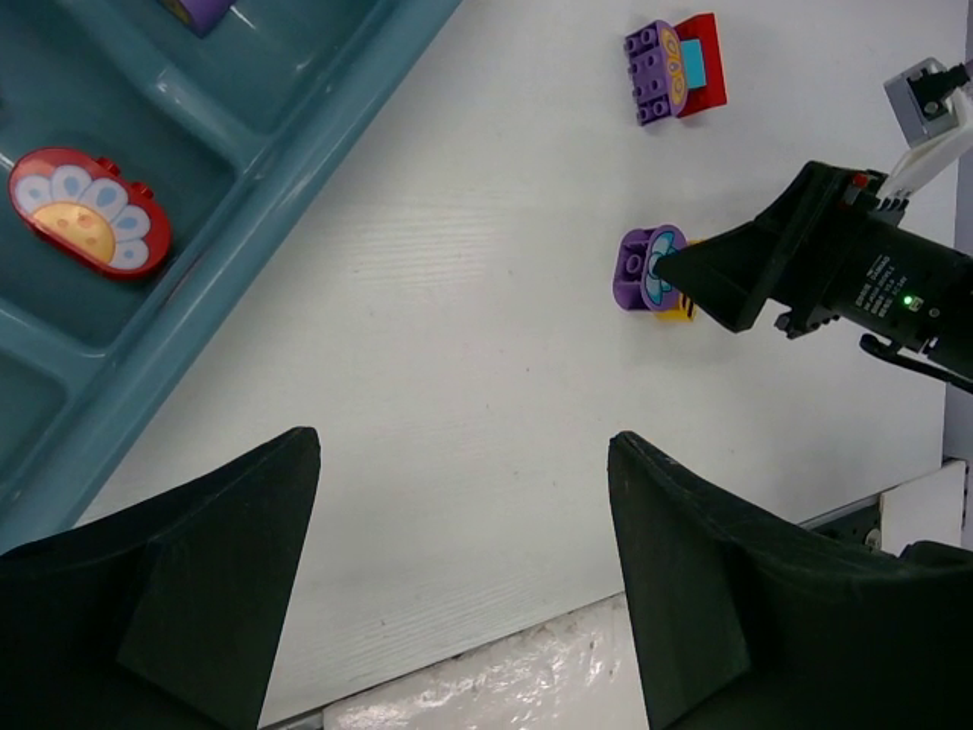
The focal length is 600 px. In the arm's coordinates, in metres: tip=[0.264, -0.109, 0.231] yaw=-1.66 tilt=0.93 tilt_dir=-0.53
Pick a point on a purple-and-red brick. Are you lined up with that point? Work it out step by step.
Purple-and-red brick: at (677, 69)
Where the gripper would land if lowered straight down: (282, 378)
Gap right in the image ≈ 0.258 m
Gap up in the image ≈ 0.208 m
Image right, in the arm's axes = (cos(yaw), sin(yaw)) = (cos(-1.66), sin(-1.66)) = (-0.089, -0.996)
Image up, in the arm's axes = (-sin(yaw), cos(yaw)) = (0.996, -0.089)
Move = gap right × image right + gap up × image up = 0.258 × (-0.089, -0.996) + 0.208 × (0.996, -0.089) = (0.184, -0.275) m
Target = tip + move = (0.264, -0.109) + (0.184, -0.275) = (0.448, -0.384) m
Distance to move = √(0.184² + (-0.275)²) = 0.331 m
Lined up (within 0.02 m)? 0.331 ≥ 0.02, so no
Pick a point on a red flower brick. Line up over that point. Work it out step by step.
Red flower brick: at (87, 213)
Where the gripper would land if lowered straight down: (282, 378)
Gap right in the image ≈ -0.089 m
Gap up in the image ≈ 0.076 m
Image right, in the arm's axes = (cos(yaw), sin(yaw)) = (cos(-1.66), sin(-1.66)) = (-0.089, -0.996)
Image up, in the arm's axes = (-sin(yaw), cos(yaw)) = (0.996, -0.089)
Move = gap right × image right + gap up × image up = -0.089 × (-0.089, -0.996) + 0.076 × (0.996, -0.089) = (0.084, 0.082) m
Target = tip + move = (0.264, -0.109) + (0.084, 0.082) = (0.348, -0.027) m
Distance to move = √(0.084² + 0.082²) = 0.117 m
Lined up before moving (within 0.02 m)? 0.117 ≥ 0.02, so no
